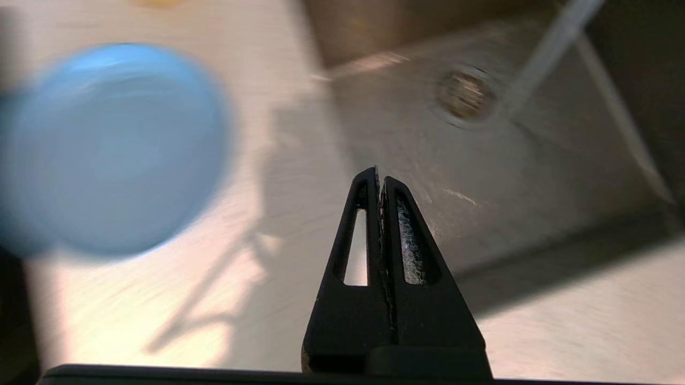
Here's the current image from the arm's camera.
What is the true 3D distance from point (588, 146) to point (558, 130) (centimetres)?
5.4 centimetres
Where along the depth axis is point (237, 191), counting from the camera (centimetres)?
31.7 centimetres
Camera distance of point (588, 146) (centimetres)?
56.5 centimetres
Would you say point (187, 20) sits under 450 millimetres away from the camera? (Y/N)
Y
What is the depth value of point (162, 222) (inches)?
11.9 inches
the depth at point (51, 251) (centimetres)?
27.5 centimetres
